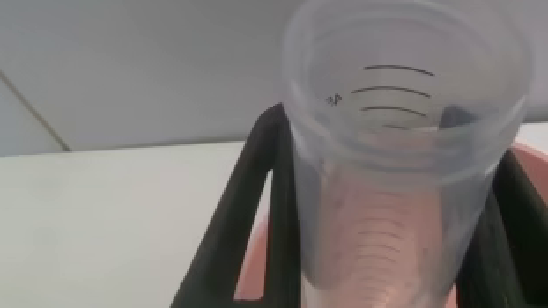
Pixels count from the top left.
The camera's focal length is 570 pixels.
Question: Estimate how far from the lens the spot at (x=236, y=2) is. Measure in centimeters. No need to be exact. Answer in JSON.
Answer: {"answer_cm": 26}

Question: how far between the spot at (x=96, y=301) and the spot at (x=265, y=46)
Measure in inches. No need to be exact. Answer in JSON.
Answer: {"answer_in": 6}

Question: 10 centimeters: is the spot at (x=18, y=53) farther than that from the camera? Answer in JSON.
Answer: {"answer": true}

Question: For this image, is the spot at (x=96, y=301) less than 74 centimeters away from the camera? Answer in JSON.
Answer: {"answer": true}

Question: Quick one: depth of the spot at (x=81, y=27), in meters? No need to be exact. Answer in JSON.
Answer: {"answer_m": 0.28}

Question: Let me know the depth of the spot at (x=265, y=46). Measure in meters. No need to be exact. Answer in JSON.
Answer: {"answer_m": 0.28}

